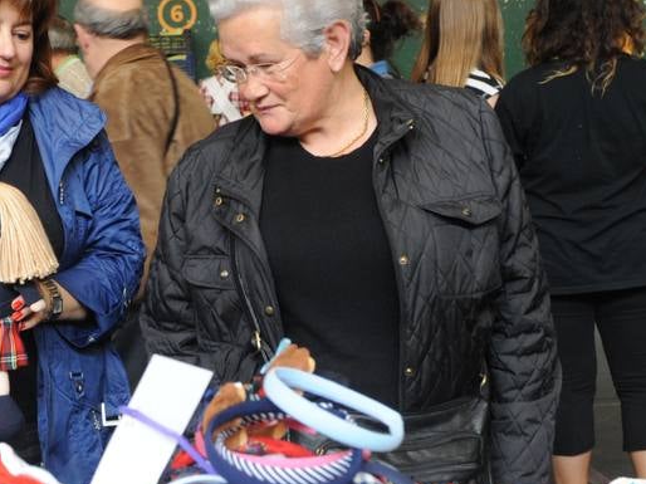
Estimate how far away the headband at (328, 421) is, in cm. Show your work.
Edges: (263, 379), (402, 442)
Real span ≈ 12.8 cm
Span in the image = sqrt((402 - 263)^2 + (442 - 379)^2) = 153 px
Focal length ≈ 1310 px
Depth = focal length * real span / span in the image = 1310 * 12.8 / 153 = 109.6 cm
